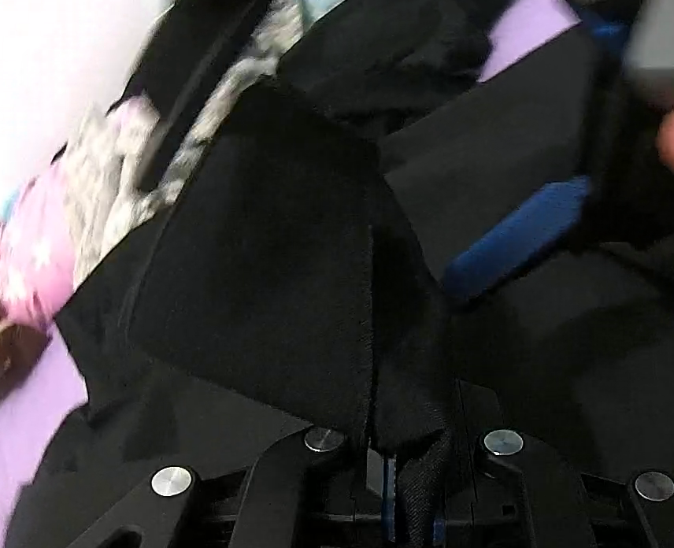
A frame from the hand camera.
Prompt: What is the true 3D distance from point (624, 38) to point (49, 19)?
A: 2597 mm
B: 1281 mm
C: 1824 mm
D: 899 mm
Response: B

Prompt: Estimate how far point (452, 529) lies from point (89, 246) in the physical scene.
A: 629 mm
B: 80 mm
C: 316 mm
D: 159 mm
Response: A

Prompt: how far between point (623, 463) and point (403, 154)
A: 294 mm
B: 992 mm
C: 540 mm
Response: A

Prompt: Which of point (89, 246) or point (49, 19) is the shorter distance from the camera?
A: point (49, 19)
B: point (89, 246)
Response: B

